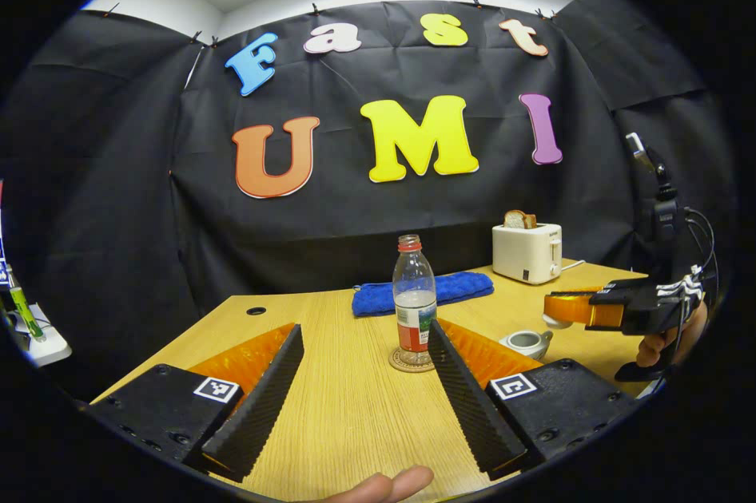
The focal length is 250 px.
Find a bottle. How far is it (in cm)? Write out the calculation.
Pixel: (411, 276)
Opposite edges: (394, 301), (436, 298)
Span in pixels = √((436 − 394)² + (301 − 298)²) = 42 px
Real span ≈ 5.3 cm
Depth = focal length × real span ÷ span in pixels = 250 × 5.3 ÷ 42 = 31.5 cm
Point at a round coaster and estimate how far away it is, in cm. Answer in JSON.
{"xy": [397, 362], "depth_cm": 32.2}
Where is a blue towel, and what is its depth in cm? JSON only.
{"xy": [461, 286], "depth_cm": 55.4}
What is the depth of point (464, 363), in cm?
8.8
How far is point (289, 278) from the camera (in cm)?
73.2
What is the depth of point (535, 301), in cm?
44.5
